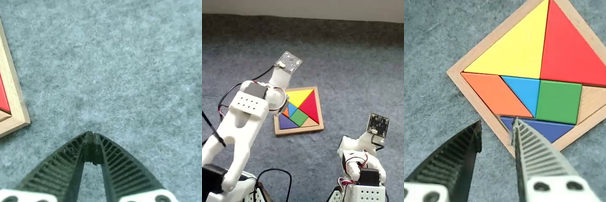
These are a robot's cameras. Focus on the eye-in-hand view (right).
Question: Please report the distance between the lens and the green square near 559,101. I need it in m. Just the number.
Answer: 0.169

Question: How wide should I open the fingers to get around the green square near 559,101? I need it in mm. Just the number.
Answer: 35

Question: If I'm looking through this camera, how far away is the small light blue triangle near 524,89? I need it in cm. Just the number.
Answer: 17.2

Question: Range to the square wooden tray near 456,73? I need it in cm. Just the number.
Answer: 17.9

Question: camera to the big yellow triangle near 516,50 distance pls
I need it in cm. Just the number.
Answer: 17.0

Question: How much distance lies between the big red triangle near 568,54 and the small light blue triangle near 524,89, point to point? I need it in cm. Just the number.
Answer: 4.6

